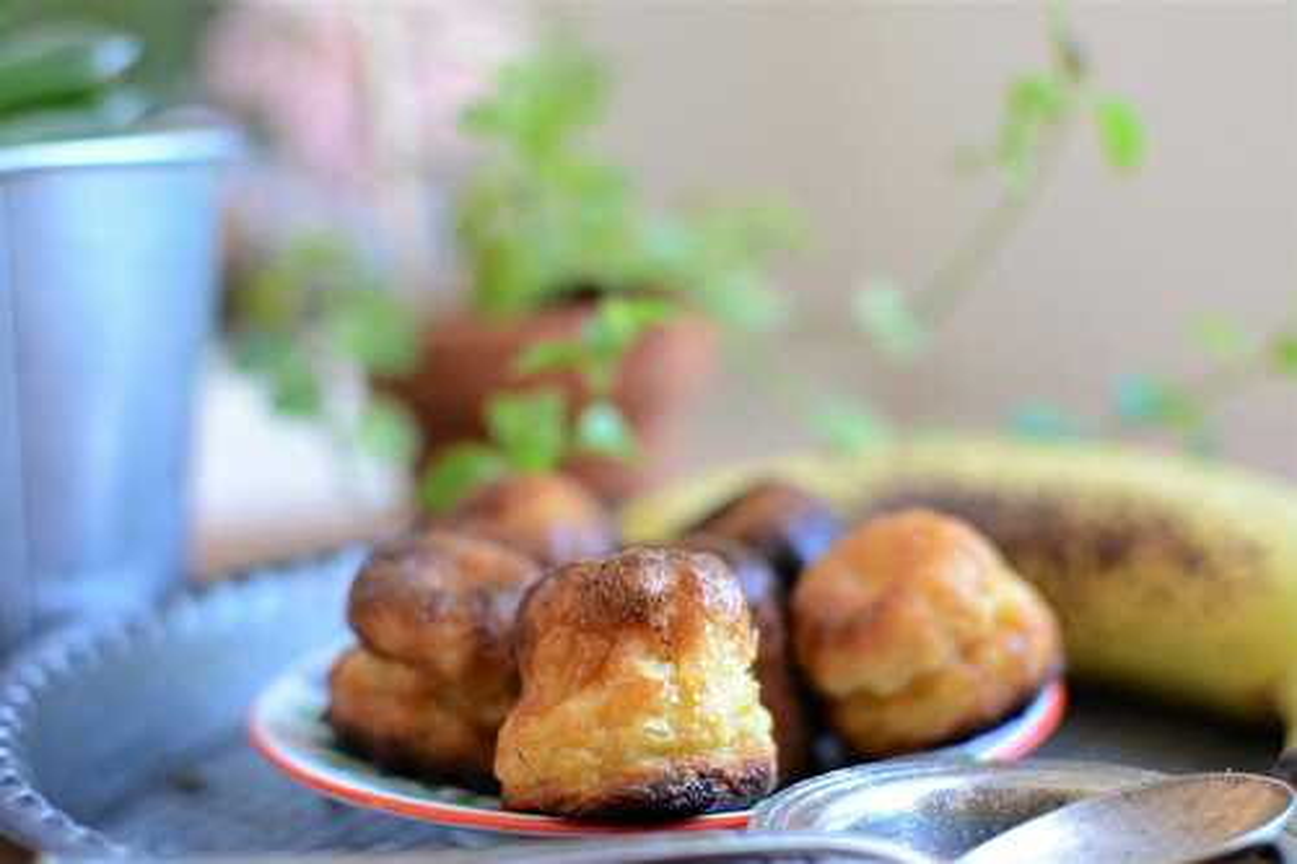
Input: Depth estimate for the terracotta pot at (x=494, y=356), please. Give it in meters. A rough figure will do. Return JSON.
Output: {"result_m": 0.68}
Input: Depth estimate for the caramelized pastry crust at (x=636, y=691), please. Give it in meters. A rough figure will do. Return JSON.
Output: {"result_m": 0.45}
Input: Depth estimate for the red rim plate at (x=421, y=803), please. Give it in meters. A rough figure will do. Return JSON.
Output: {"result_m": 0.47}
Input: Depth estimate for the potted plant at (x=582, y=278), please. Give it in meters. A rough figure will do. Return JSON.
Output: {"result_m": 0.70}
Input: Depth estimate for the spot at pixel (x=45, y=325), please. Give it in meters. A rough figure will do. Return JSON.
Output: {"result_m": 0.57}
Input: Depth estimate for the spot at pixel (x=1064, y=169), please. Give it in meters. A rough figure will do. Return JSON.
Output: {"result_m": 0.82}
